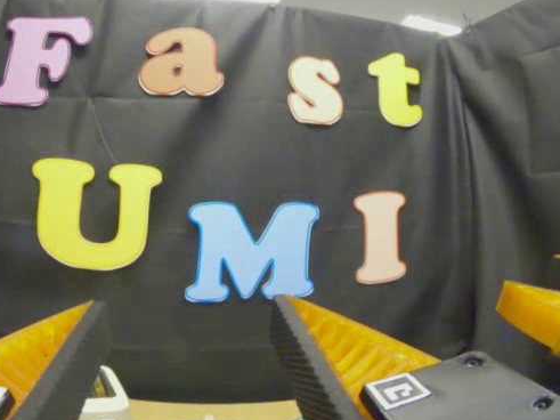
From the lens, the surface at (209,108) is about 38.1 inches away.
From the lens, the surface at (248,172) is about 38.4 inches away.
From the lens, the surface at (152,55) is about 37.0 inches away.
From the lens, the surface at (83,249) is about 34.4 inches away.
